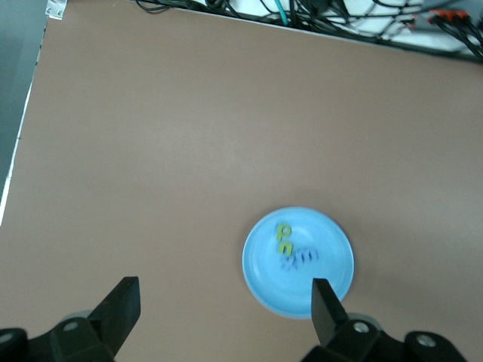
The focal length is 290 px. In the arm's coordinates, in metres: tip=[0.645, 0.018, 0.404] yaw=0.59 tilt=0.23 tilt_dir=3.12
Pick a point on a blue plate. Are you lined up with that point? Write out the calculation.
Blue plate: pixel (296, 245)
Spot straight below the gripper: (278, 225)
Error right in the image ≈ 0.032 m
Error up in the image ≈ -0.037 m
Image right, in the arm's axes = (cos(yaw), sin(yaw)) = (cos(0.59), sin(0.59)) = (0.831, 0.556)
Image up, in the arm's axes = (-sin(yaw), cos(yaw)) = (-0.556, 0.831)
Move = error right × image right + error up × image up = 0.032 × (0.831, 0.556) + (-0.037) × (-0.556, 0.831) = (0.047, -0.013) m
New position = tip + move = (0.645, 0.018) + (0.047, -0.013) = (0.692, 0.005) m
Length of the move = √(0.047² + (-0.013)²) = 0.049 m
Lined up (within 0.02 m)? 0.049 ≥ 0.02, so no
